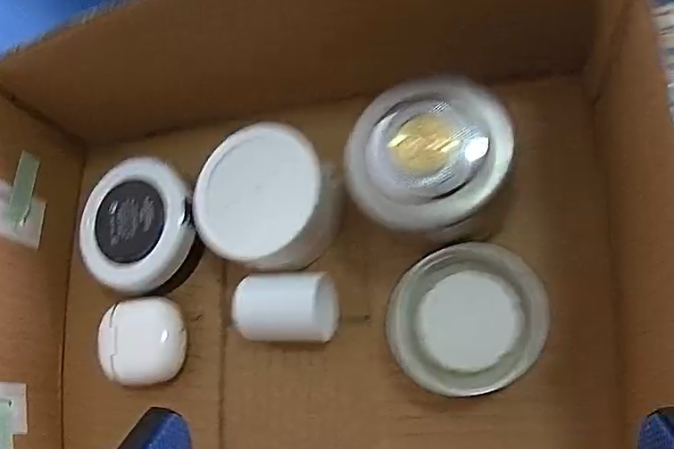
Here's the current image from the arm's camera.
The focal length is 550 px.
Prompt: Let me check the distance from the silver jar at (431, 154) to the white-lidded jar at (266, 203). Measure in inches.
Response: 3

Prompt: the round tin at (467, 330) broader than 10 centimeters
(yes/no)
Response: No

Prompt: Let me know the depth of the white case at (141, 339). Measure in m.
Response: 0.26

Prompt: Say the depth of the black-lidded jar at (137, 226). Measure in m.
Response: 0.27

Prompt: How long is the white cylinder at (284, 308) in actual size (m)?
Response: 0.05

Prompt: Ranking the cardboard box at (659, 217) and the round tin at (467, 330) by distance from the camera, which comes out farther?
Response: round tin

